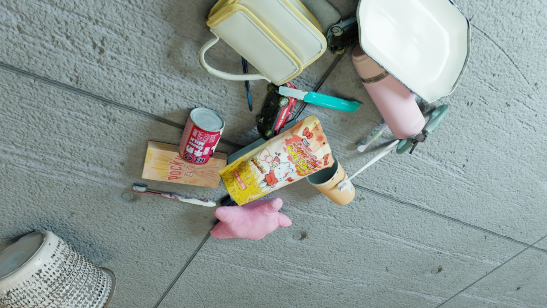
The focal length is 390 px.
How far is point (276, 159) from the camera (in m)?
0.708
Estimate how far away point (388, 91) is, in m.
0.677
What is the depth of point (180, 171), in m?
0.783
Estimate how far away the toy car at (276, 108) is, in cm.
72.1
